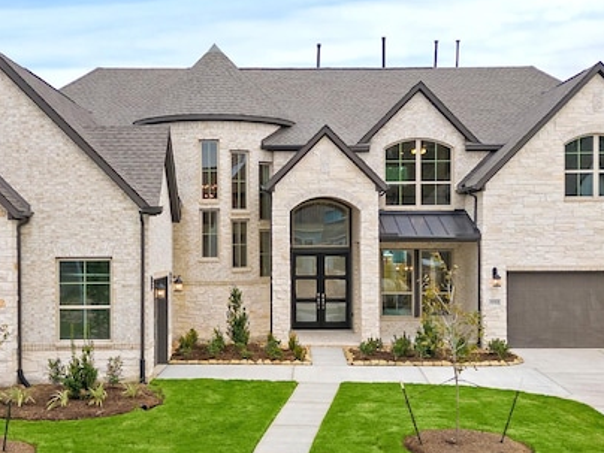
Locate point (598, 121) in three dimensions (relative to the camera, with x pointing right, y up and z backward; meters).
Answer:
(8.85, 3.12, -20.55)

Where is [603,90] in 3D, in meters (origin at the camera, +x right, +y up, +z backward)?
(8.93, 4.04, -20.45)

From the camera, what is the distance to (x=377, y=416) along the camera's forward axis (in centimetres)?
1254

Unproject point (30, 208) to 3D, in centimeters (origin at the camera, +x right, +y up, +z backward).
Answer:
(-632, 42, -1515)

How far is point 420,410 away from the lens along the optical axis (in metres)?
13.1

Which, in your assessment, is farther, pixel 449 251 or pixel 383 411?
pixel 449 251

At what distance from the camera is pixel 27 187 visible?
1525 cm

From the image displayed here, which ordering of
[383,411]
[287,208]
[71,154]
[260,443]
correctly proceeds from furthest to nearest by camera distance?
[287,208] → [71,154] → [383,411] → [260,443]

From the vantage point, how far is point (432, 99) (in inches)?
865

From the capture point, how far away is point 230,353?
18.7 metres

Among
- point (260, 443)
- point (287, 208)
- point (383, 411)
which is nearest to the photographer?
point (260, 443)

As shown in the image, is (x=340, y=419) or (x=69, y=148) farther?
(x=69, y=148)

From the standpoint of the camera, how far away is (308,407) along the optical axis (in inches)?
522

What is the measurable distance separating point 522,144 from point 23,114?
46.1 ft

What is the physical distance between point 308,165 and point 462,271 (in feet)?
20.5

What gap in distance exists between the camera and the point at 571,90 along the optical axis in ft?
65.9

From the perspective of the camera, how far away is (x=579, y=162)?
67.9 feet

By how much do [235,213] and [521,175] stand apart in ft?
29.5

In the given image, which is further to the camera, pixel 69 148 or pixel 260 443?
pixel 69 148

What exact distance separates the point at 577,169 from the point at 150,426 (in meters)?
15.2

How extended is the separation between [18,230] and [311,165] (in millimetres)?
8883

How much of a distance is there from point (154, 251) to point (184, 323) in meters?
5.58

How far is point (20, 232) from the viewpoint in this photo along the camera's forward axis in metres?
15.0
